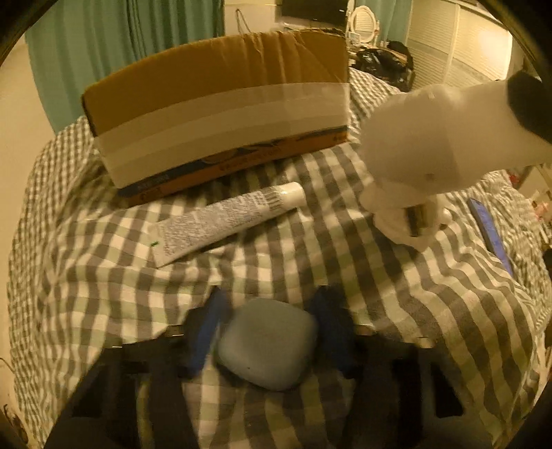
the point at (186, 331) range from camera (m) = 0.080
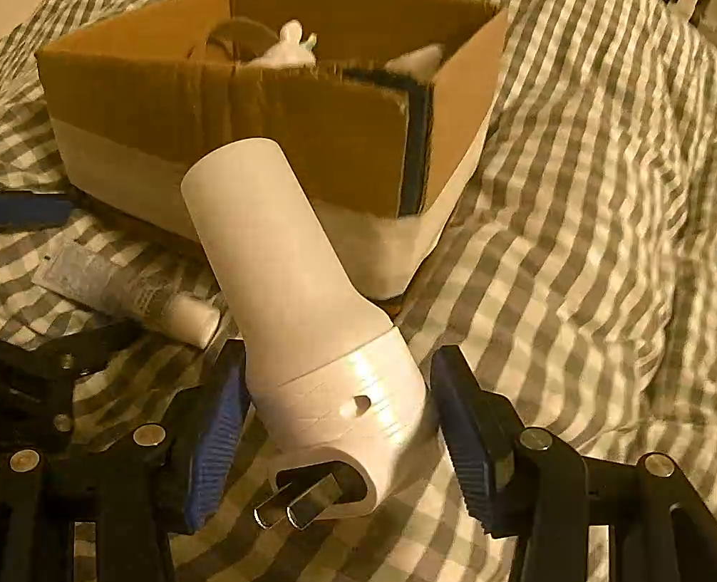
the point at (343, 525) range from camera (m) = 0.124
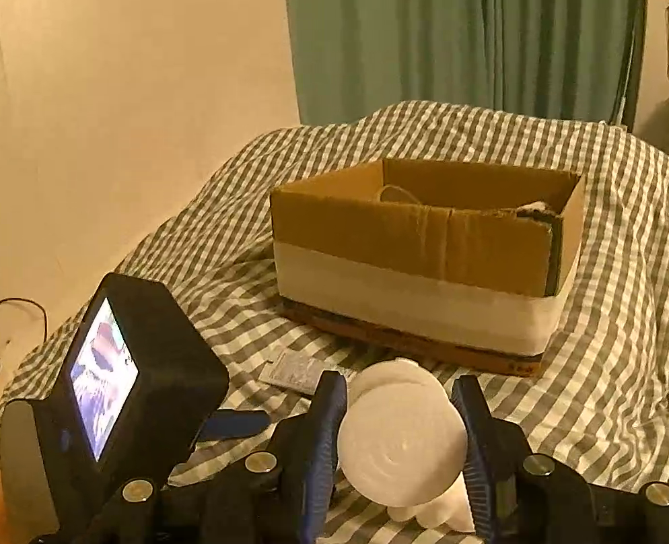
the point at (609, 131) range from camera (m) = 0.491
